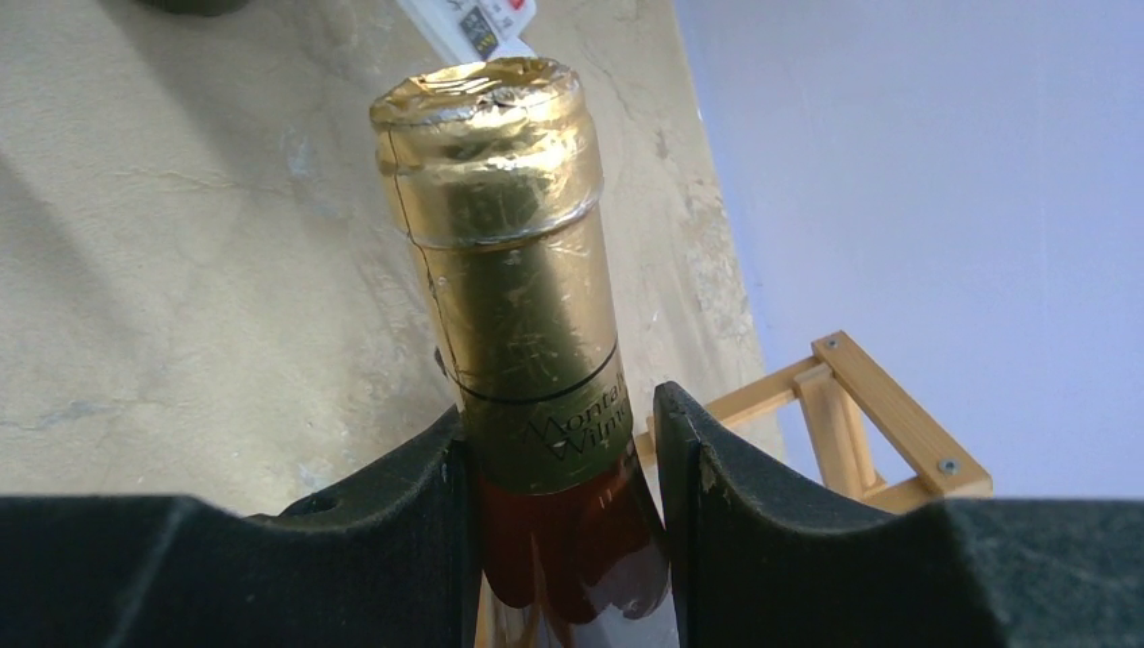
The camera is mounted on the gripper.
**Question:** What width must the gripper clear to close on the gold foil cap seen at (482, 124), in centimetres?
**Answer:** 3.0 centimetres

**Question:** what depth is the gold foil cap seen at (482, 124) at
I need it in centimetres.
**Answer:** 7.6 centimetres

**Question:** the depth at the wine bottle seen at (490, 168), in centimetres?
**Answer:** 7.8 centimetres

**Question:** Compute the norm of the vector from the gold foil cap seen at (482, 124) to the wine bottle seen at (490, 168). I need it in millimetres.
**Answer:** 6 millimetres

